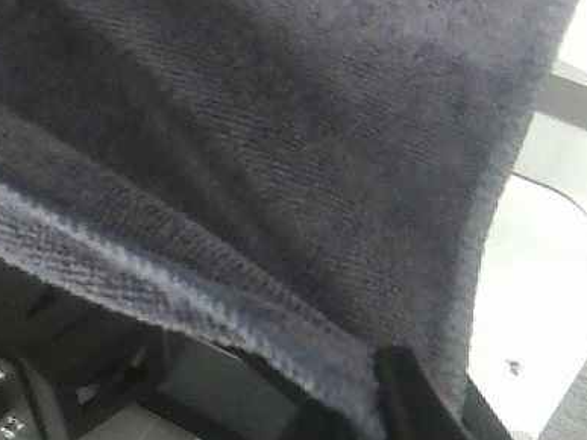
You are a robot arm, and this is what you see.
**Question:** How far is the spot at pixel column 320, row 387 from where the picture was taken?
**Answer:** 10.0 cm

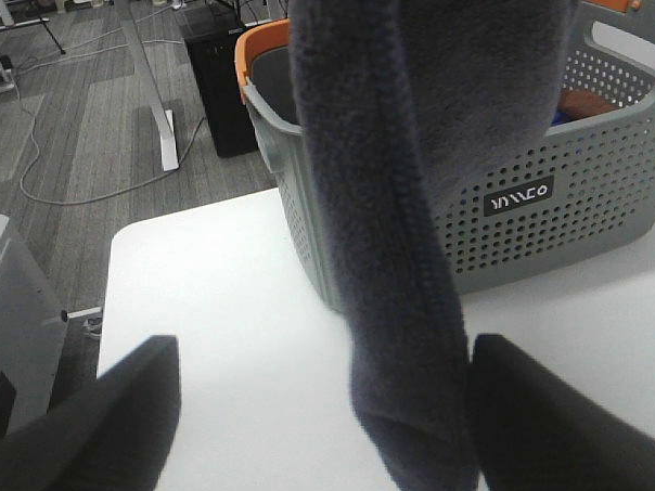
**Question:** How far is the basket located at column 517, row 196 from where the picture was taken?
**Answer:** 43.5 cm

